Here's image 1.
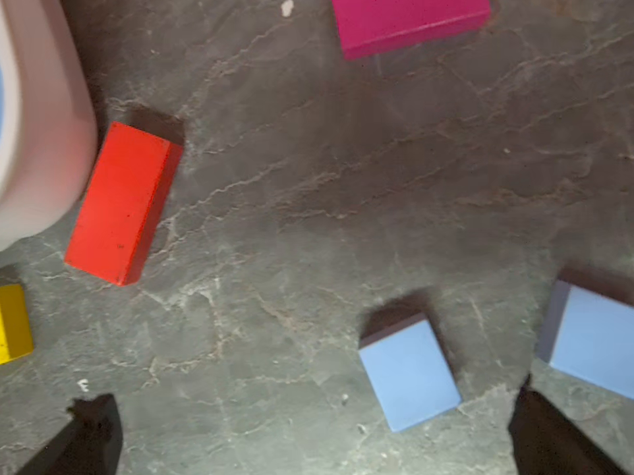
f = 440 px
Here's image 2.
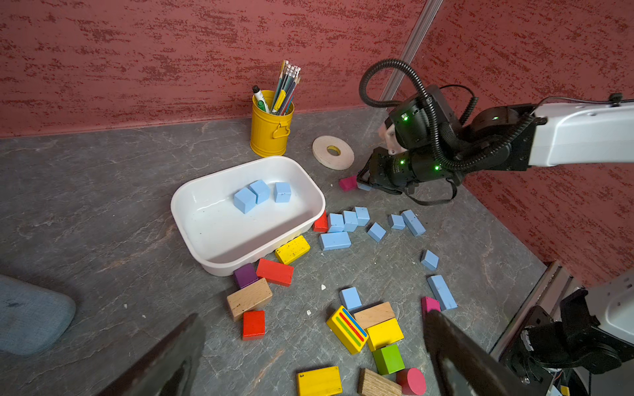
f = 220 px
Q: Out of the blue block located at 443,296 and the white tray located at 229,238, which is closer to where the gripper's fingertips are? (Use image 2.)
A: the white tray
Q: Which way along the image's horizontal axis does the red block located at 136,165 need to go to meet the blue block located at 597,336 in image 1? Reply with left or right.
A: right
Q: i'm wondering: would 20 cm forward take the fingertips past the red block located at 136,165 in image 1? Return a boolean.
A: true
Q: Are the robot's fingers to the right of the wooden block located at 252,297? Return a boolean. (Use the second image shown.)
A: true
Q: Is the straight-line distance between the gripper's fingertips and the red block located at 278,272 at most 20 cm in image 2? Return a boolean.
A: false
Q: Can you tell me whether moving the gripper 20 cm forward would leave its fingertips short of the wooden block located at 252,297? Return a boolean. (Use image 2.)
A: false
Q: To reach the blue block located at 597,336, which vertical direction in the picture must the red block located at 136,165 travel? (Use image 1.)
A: down
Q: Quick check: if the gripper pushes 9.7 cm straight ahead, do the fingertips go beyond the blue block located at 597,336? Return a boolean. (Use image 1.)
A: true
